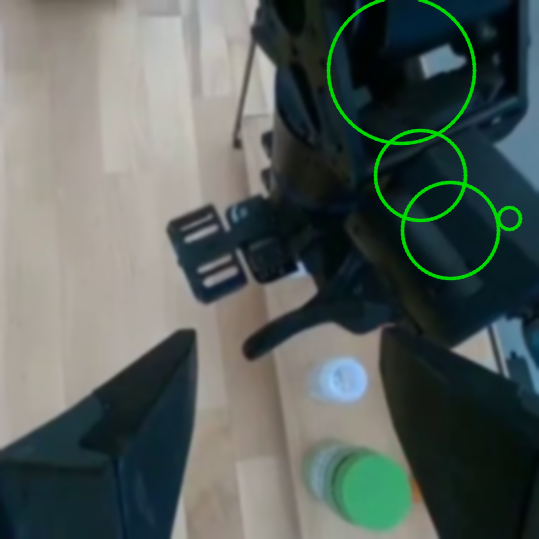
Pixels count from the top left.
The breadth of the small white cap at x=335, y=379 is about four centimetres.
